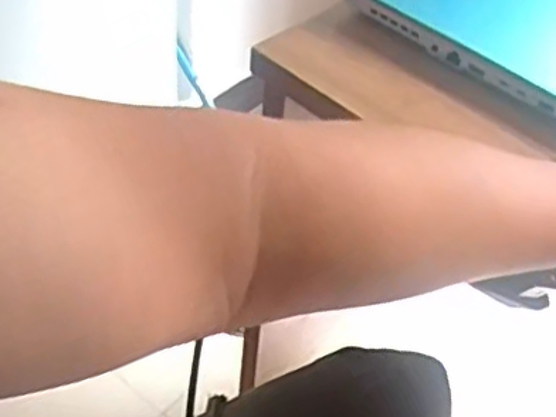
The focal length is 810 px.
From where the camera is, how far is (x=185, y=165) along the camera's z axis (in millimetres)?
267

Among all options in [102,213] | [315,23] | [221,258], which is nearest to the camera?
[102,213]

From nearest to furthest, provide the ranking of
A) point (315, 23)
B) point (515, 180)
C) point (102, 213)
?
point (102, 213) < point (515, 180) < point (315, 23)

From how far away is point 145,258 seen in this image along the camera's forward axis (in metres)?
0.263

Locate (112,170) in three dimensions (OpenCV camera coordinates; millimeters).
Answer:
(-51, -12, 254)

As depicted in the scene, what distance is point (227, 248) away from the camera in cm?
28.0

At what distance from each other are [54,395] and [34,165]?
3.507 ft

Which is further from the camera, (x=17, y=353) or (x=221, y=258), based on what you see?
(x=221, y=258)

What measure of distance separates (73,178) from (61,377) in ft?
0.234

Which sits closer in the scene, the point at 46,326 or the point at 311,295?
the point at 46,326

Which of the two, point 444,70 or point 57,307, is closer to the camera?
point 57,307

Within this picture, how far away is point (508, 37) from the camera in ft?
2.352

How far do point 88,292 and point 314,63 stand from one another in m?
0.476

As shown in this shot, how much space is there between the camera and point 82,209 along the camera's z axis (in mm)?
243

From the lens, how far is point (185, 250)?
0.270 meters

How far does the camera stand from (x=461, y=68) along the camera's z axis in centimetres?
66.8

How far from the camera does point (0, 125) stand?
0.775 feet

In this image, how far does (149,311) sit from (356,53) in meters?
0.490

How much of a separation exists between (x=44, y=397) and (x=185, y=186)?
3.405ft

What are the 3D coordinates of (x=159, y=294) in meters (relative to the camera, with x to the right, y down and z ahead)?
(-0.040, 0.029, 0.273)

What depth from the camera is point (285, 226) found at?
0.295m

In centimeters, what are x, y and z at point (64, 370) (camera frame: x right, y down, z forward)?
(-7.1, 5.4, 26.9)

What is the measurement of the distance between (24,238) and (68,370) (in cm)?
6.1
